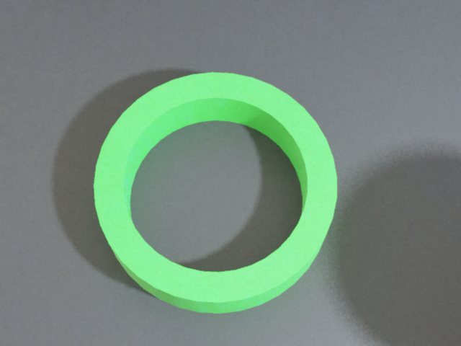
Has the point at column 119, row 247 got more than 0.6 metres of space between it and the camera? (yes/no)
no
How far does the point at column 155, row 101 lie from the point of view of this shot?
about 0.346 metres
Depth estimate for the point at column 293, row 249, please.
about 0.324 metres
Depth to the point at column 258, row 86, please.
about 0.348 metres
